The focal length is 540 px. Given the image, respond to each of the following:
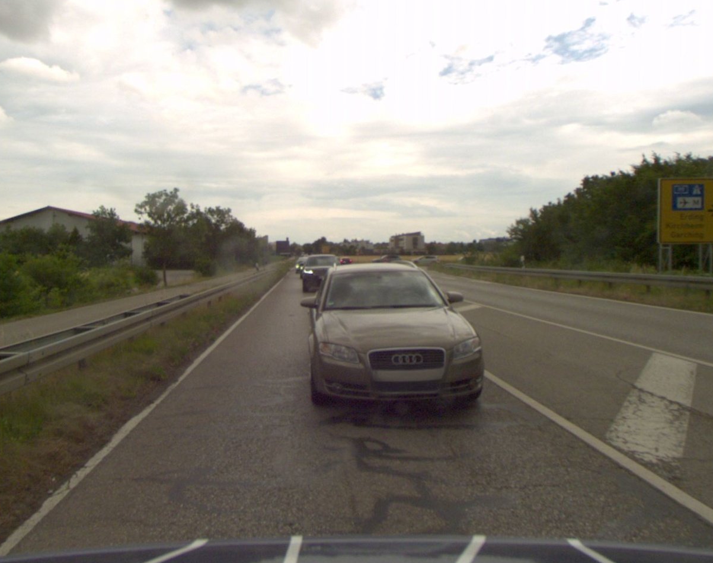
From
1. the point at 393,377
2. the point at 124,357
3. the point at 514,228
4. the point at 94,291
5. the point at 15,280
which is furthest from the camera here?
the point at 514,228

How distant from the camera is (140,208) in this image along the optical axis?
3396 centimetres

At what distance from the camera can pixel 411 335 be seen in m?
5.54

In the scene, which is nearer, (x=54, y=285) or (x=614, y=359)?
(x=614, y=359)

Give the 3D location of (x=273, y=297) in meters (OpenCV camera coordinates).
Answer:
(-3.55, 0.66, 21.81)

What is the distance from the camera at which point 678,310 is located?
14115 millimetres

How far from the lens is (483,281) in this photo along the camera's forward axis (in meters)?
28.9

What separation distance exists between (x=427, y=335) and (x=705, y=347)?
6.36m

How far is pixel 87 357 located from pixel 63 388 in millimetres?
455

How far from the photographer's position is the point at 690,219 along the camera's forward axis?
1764 centimetres

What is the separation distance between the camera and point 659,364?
26.7 ft

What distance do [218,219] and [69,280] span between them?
48.6 metres

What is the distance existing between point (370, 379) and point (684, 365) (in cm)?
530

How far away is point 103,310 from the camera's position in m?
18.1

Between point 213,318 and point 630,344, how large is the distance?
29.0 feet

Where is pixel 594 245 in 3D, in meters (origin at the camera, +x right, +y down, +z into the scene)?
(13.04, -2.08, 32.00)

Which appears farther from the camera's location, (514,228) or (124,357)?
(514,228)

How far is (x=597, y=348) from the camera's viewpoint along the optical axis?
31.0 ft

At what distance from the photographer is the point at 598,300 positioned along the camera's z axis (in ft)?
57.4

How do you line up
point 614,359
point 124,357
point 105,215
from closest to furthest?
point 124,357 < point 614,359 < point 105,215

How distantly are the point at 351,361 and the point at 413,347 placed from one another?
0.61m

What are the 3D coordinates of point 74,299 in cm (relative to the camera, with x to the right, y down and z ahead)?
(-1126, 72, 2024)

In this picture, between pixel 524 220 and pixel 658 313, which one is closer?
pixel 658 313
